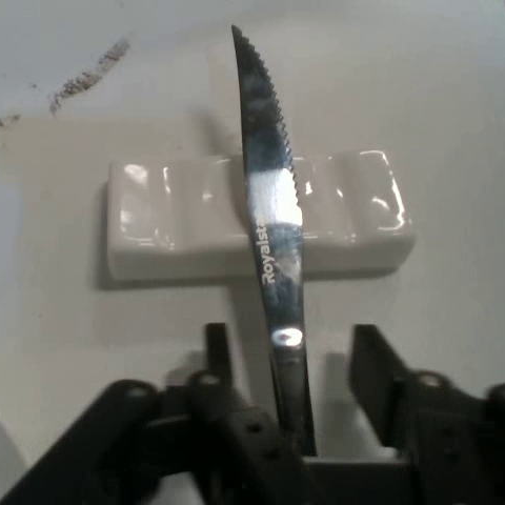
Width-wise, the knife comes in at 17 millimeters.
Seen from the camera, the knife lies at a depth of 211 millimeters.
Tip to tip, the knife measures about 127 millimeters.
